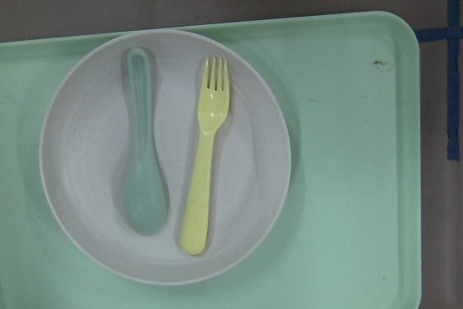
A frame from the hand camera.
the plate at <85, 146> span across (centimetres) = 20
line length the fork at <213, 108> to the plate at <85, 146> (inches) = 4
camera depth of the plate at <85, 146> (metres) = 0.32
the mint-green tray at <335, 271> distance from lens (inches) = 13
